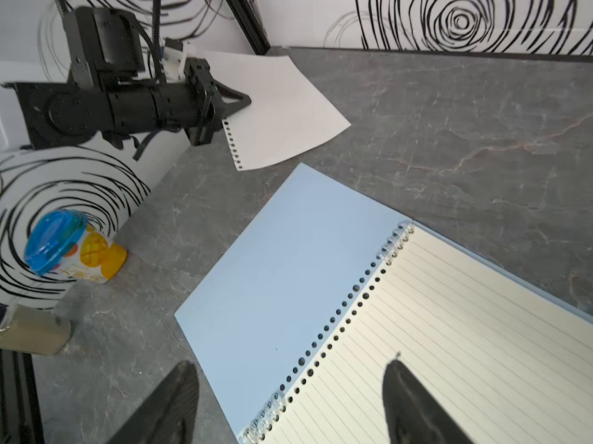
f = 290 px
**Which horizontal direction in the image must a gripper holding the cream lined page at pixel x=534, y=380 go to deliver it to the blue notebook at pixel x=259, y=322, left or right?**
left

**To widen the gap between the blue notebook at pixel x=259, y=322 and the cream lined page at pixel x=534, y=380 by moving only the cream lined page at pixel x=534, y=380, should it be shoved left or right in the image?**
right

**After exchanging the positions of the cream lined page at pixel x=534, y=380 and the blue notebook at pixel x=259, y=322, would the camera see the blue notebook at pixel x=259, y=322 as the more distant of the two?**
no

